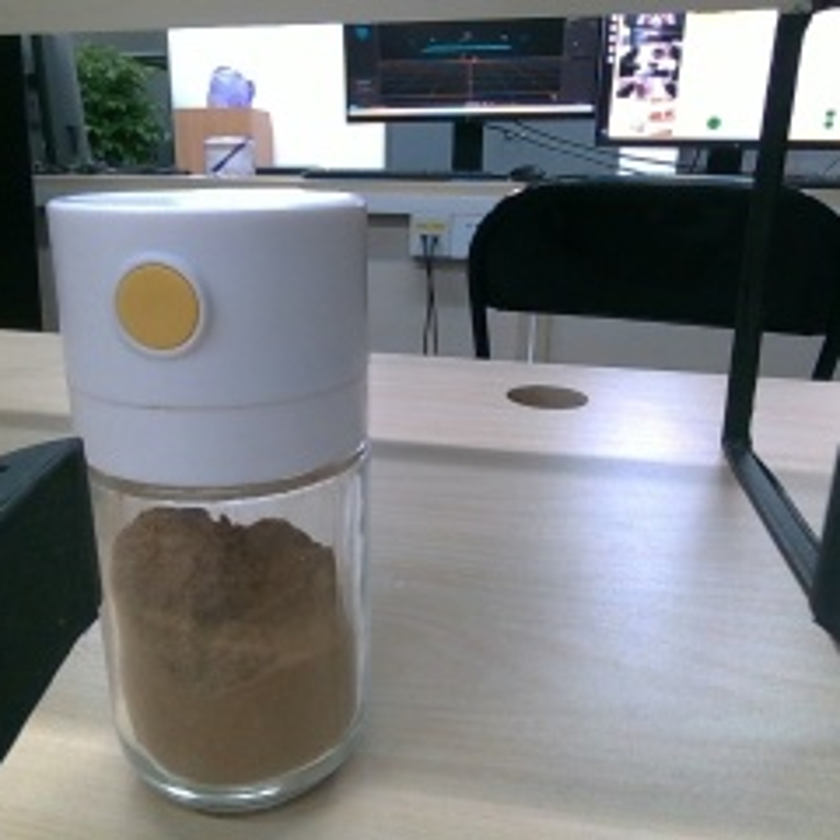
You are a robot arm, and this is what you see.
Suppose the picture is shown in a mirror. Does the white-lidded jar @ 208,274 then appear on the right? yes
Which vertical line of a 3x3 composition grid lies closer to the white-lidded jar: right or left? left
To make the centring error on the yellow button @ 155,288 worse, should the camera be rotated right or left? right
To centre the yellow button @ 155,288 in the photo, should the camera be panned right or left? left
